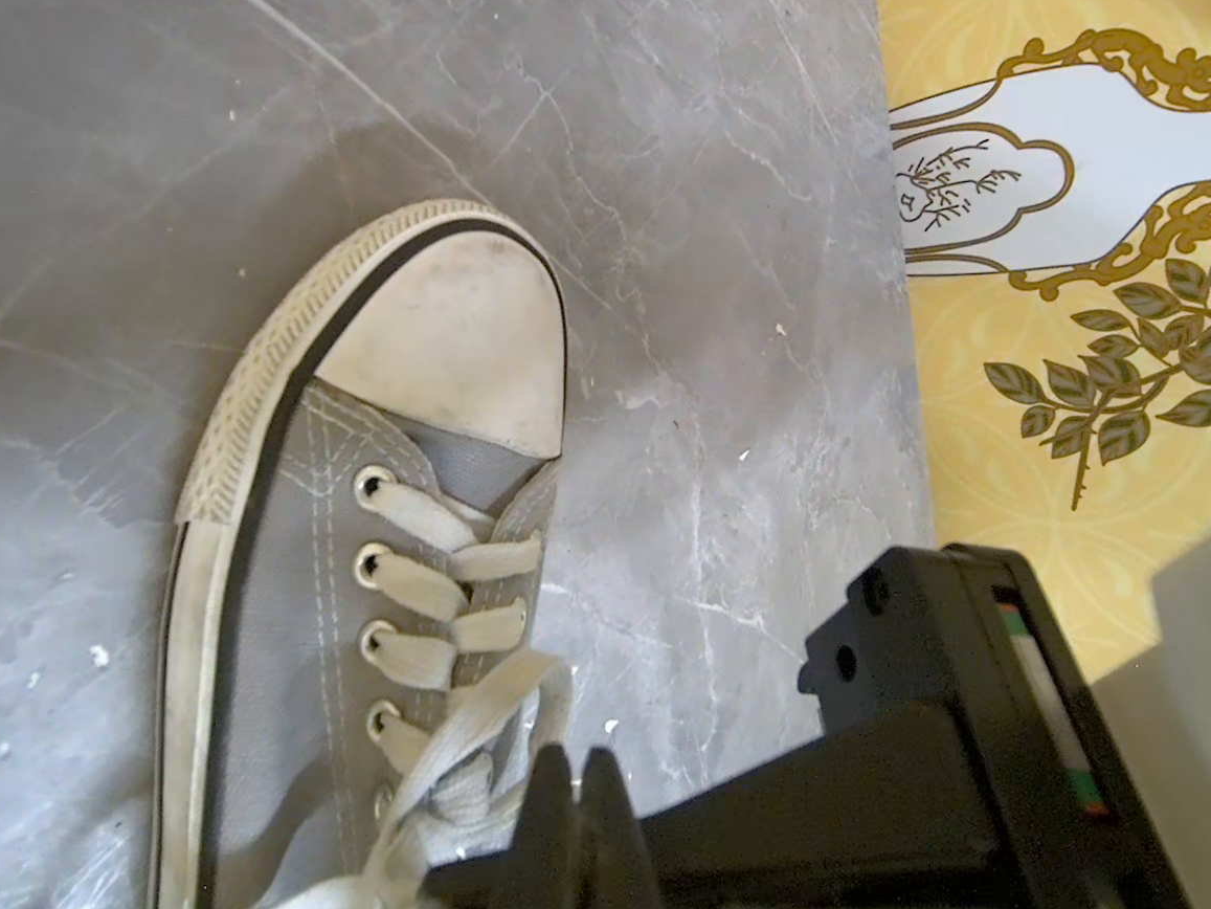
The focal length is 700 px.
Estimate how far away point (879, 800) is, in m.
0.098
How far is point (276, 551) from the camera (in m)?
0.145
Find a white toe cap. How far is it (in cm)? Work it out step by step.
Pixel: (455, 344)
Opposite edges: (432, 426), (496, 234)
Size in pixels = √((496 - 432)² + (426 - 234)²) = 202 px
Physical size ≈ 4.7 cm
Distance from the camera = focal length × physical size / size in pixels = 700 × 4.7 / 202 = 16.3 cm
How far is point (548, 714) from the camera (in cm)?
16.3
